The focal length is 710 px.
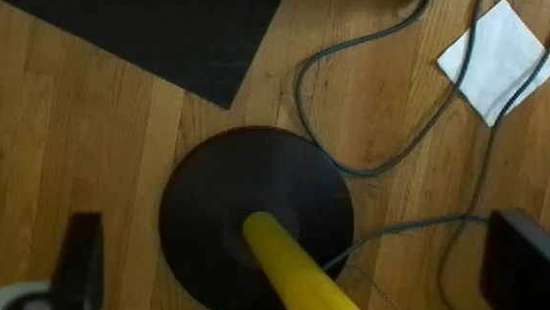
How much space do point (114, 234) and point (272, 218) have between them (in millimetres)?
267

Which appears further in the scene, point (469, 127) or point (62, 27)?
point (469, 127)

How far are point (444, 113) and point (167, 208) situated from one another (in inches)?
19.43

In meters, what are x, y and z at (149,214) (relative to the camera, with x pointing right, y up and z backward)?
(-0.213, -0.101, -1.182)

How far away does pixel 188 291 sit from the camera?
120.1 centimetres

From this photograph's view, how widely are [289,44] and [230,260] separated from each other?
0.38 meters

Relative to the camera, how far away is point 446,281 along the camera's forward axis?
1.29 metres

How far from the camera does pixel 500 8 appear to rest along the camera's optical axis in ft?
4.10

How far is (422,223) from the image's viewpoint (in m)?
1.27

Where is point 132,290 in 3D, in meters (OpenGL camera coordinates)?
(-0.244, -0.232, -1.195)

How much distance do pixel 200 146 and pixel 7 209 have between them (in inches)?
13.46

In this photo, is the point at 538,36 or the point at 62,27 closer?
the point at 62,27

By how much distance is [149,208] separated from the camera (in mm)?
1181

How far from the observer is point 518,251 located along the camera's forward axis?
0.15 meters

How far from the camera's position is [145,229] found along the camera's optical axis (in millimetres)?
1184

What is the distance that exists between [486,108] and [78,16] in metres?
0.70

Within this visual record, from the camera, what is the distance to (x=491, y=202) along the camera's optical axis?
1.29 metres

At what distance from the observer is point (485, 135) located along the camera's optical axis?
1273 millimetres

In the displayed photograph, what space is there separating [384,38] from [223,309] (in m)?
0.53

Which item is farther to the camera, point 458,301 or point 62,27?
point 458,301

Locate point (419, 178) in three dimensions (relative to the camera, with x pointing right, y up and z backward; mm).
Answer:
(239, -40, -1262)
